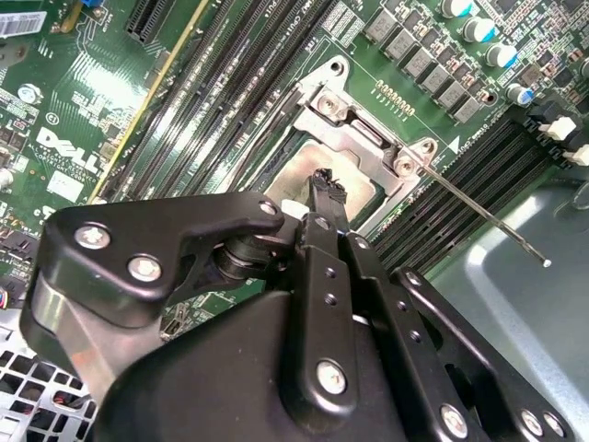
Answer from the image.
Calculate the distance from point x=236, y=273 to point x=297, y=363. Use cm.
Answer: Approximately 5.2 cm
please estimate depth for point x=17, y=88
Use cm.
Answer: Approximately 14.4 cm
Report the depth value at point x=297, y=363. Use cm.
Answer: Approximately 6.3 cm
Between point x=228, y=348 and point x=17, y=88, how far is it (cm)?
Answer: Approximately 14.6 cm
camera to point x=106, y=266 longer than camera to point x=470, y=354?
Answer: No
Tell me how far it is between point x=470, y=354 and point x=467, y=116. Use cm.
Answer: Approximately 10.1 cm
